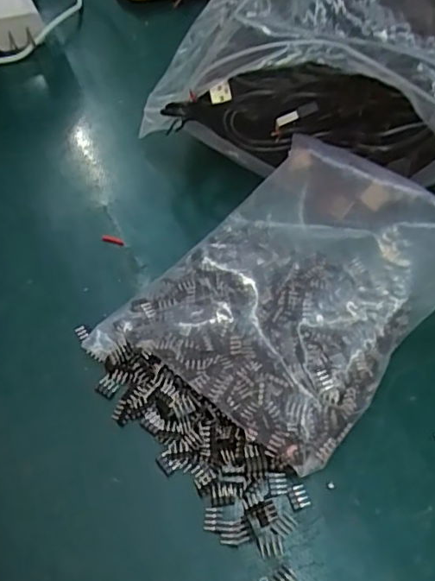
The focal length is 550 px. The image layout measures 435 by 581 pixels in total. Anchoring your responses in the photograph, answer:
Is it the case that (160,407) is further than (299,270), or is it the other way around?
(299,270)

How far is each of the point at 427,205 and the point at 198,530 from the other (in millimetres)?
194

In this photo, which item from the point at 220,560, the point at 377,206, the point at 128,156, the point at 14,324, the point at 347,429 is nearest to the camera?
the point at 220,560

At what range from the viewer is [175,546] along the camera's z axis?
21.8 cm

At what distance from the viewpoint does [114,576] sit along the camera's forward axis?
0.209 m

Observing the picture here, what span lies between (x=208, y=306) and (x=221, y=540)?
0.350ft

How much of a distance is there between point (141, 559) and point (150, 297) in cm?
12.6

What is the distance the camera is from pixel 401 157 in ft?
1.020

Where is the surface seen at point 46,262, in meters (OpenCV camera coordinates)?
(-0.092, -0.014, 0.300)

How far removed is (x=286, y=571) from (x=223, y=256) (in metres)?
0.153

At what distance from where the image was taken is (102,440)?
243 millimetres

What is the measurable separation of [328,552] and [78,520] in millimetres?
104

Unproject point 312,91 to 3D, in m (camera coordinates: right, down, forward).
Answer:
(0.054, -0.112, 0.324)

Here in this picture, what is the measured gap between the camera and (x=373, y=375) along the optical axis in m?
0.260

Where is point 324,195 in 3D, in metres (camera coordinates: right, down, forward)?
(0.064, -0.056, 0.336)

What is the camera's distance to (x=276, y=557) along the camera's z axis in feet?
0.703

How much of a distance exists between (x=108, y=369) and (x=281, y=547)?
0.112 m

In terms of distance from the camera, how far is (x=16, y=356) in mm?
266

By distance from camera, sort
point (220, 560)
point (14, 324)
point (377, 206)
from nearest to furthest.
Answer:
point (220, 560) < point (14, 324) < point (377, 206)

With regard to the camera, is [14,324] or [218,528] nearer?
[218,528]

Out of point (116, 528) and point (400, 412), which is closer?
point (116, 528)

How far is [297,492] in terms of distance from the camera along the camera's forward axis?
0.230 m

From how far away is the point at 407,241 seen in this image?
27.7cm
